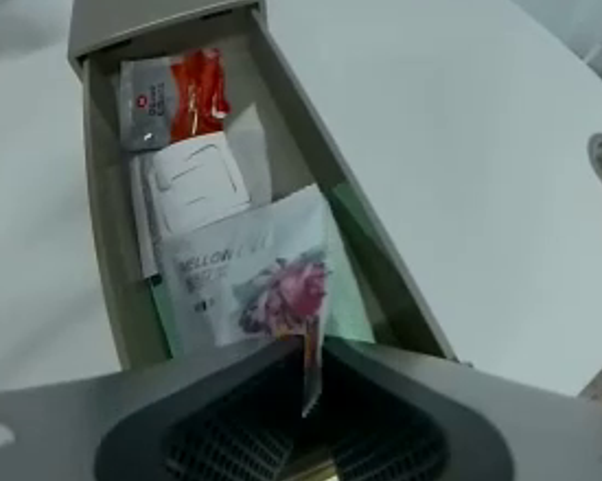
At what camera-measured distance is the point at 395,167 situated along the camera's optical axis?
0.656 ft

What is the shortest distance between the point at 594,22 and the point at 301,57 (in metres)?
1.30

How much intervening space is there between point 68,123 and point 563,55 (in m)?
0.47

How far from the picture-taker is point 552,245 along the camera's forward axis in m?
0.18

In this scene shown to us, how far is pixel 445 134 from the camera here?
0.21 metres

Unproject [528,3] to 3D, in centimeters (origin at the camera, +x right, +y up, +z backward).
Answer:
(65.4, 65.6, -66.0)

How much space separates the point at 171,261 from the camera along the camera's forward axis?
0.504 ft

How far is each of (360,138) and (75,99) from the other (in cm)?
22.8

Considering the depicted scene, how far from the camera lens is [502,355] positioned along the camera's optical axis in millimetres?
160

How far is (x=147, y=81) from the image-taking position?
18.2cm

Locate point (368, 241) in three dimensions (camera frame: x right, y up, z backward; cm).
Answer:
(2.9, -0.1, -14.1)

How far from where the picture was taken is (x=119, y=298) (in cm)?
12.8

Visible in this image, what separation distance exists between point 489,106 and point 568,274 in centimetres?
13.9

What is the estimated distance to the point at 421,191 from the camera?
194mm

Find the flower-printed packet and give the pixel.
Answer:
(252, 278)

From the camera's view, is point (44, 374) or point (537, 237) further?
point (537, 237)
